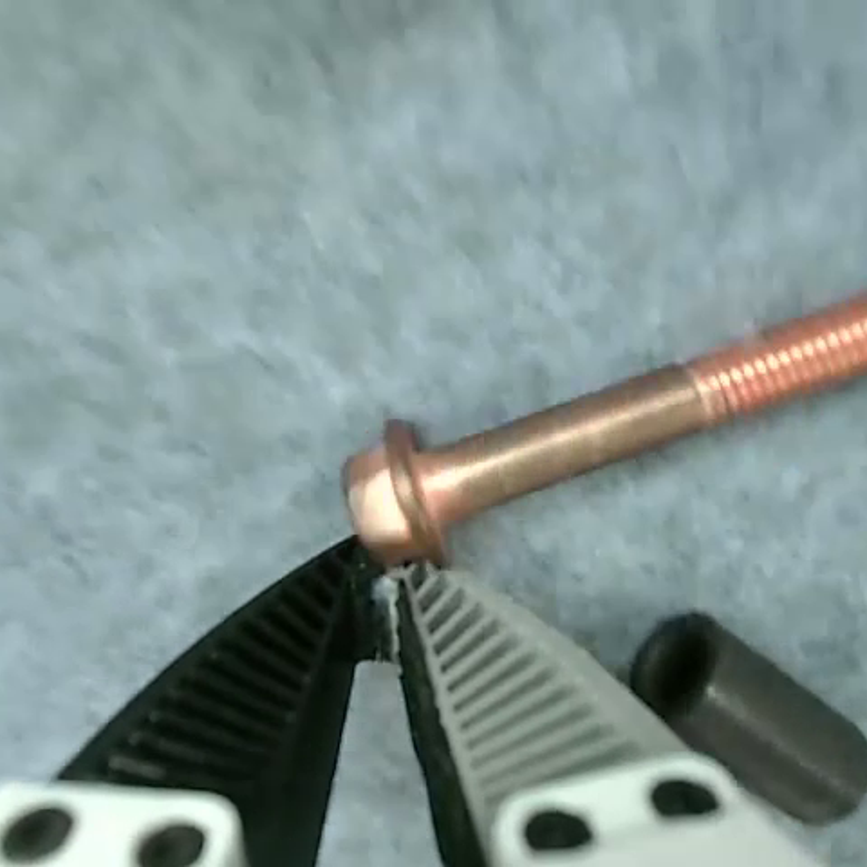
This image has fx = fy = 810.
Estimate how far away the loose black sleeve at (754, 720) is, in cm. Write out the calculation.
Real span ≈ 3.8 cm
Edges: (645, 638), (860, 800)
Apparent span = sqrt((860 - 645)^2 + (800 - 638)^2) = 269 px
Depth = focal length * real span / apparent span = 810 * 3.8 / 269 = 11.4 cm
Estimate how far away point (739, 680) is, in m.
0.115
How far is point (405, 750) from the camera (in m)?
0.138
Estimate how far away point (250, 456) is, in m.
0.115
